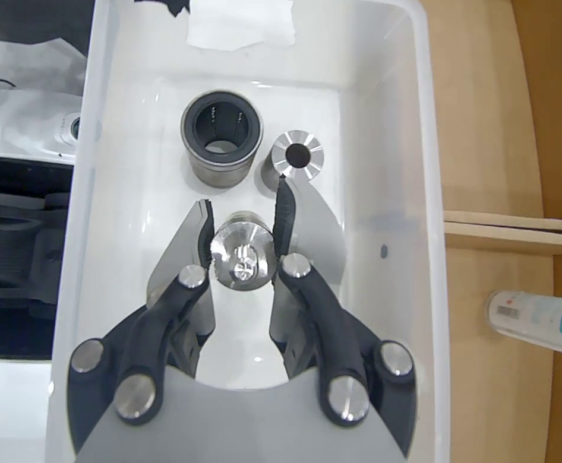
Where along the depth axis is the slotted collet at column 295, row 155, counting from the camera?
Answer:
Roughly 0.203 meters.
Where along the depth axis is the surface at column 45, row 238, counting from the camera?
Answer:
Roughly 0.471 meters.
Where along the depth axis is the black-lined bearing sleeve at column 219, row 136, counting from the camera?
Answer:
Roughly 0.223 meters.
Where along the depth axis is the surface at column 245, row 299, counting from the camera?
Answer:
Roughly 0.239 meters.
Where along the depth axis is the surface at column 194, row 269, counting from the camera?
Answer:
Roughly 0.088 meters.
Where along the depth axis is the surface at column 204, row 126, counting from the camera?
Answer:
Roughly 0.190 meters.
